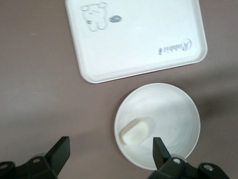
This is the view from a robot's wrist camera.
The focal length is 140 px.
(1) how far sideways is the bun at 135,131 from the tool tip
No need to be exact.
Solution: About 4 centimeters to the right.
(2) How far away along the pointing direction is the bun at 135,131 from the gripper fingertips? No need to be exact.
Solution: 14 centimeters ahead.
